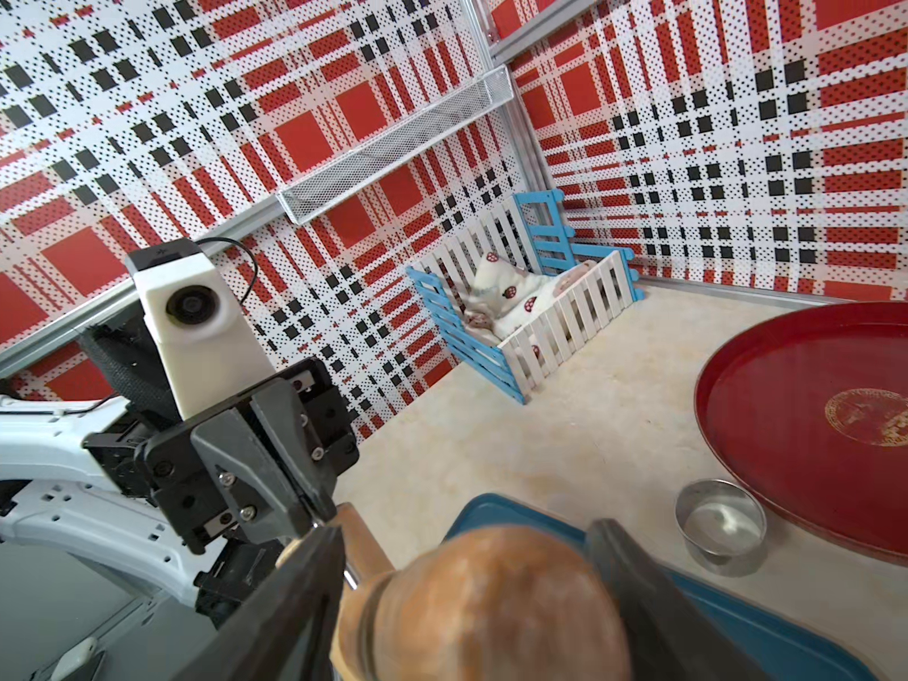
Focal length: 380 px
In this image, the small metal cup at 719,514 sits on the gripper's right.
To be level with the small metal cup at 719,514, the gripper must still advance 20.2 cm.
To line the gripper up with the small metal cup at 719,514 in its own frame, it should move 25.4 cm to the right and 22.9 cm down.
